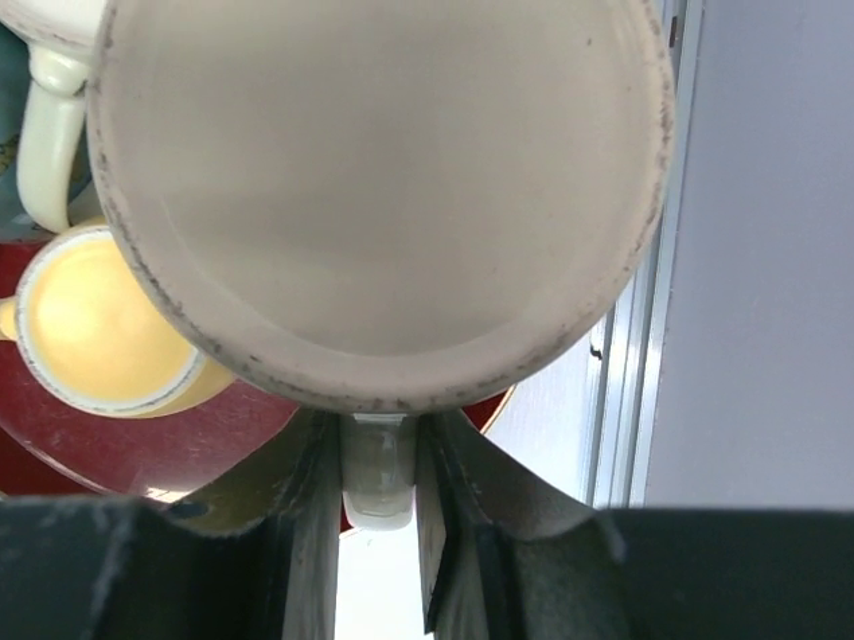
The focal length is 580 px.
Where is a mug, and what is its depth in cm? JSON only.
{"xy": [113, 362], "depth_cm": 17.3}
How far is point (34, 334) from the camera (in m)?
0.169
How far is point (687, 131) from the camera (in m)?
0.346
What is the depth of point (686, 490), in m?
0.334
